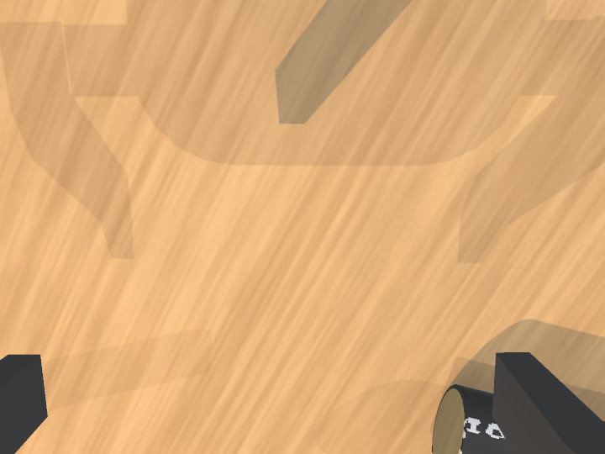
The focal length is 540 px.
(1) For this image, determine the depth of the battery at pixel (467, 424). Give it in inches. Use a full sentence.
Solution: The camera is separated from the battery at pixel (467, 424) by 5.5 inches.
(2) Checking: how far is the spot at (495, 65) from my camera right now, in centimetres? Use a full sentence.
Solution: From the lens, the spot at (495, 65) is about 13.9 centimetres away.
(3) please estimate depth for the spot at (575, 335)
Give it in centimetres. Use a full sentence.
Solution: The distance between the lens and the spot at (575, 335) is 15.6 centimetres.
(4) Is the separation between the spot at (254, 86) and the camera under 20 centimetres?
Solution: yes
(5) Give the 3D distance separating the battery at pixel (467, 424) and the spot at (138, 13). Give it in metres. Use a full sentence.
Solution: The distance from the battery at pixel (467, 424) to the spot at (138, 13) is 0.136 metres.
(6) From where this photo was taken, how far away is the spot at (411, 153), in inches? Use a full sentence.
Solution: The depth of the spot at (411, 153) is 5.7 inches.
